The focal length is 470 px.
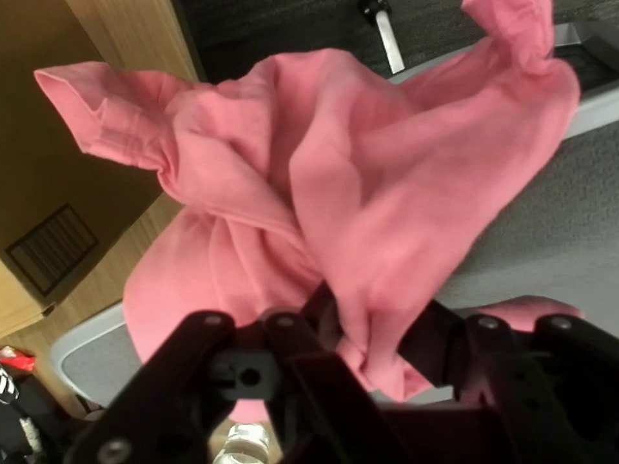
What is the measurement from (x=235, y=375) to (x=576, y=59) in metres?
0.660

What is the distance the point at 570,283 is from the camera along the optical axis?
6.67 inches

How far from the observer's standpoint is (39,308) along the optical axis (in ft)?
0.925

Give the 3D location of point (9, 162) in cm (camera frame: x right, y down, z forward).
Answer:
(-20.0, -4.7, 30.2)

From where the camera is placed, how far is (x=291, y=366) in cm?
10.1

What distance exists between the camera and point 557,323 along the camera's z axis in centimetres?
12.1

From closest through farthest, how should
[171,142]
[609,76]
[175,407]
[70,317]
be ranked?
[175,407] < [171,142] < [609,76] < [70,317]

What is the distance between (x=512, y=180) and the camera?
14.0 cm

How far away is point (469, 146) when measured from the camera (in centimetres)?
14.8

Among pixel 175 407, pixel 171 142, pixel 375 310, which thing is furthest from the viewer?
pixel 171 142

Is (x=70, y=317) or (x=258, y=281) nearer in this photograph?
(x=258, y=281)

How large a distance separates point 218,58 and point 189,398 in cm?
117.4

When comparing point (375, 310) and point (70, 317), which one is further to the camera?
point (70, 317)

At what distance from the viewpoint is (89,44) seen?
0.452 m

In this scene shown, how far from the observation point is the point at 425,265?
142mm

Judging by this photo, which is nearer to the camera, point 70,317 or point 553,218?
point 553,218

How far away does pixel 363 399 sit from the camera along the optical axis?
9.0cm

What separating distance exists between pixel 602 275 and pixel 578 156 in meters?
0.051

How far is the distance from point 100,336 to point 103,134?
8.1 cm

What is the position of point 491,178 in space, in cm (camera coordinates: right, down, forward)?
(5.2, -1.6, 14.2)

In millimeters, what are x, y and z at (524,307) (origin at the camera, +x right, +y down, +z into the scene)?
(71, 25, 163)

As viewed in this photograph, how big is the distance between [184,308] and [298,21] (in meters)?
1.068

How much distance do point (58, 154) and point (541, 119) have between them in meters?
0.333
